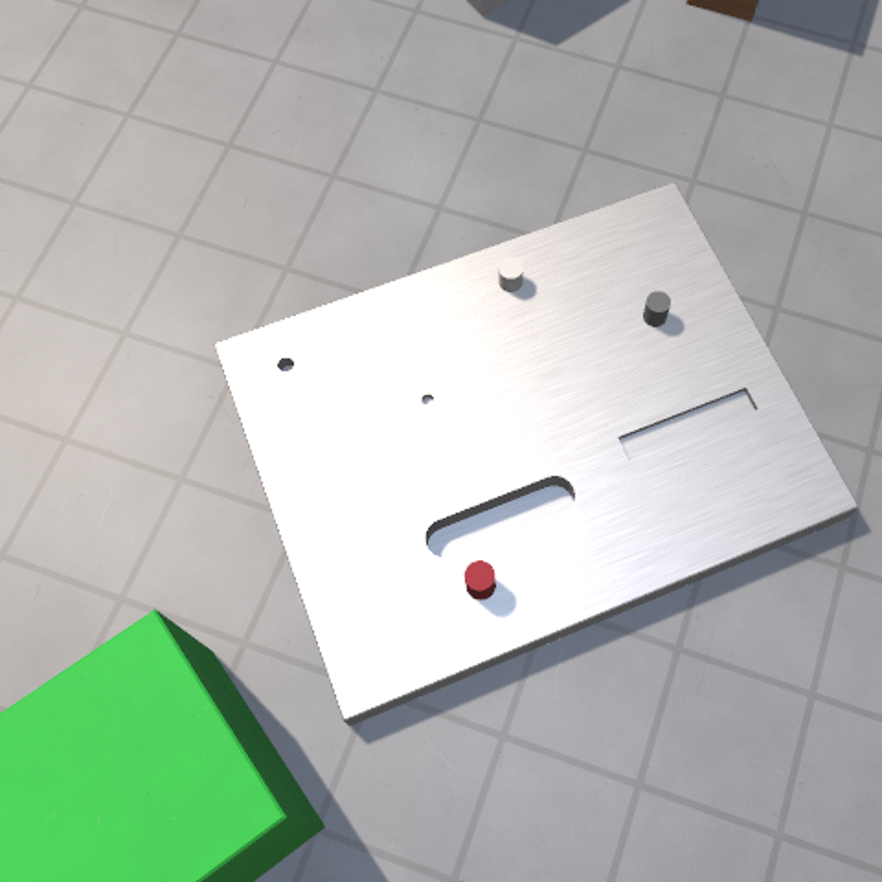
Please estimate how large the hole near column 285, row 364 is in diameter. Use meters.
approx. 0.006 m

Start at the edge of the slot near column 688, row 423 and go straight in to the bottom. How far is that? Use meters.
approx. 0.003 m

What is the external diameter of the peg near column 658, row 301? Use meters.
approx. 0.009 m

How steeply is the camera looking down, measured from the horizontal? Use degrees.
approx. 67 deg

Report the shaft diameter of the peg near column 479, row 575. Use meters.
approx. 0.011 m

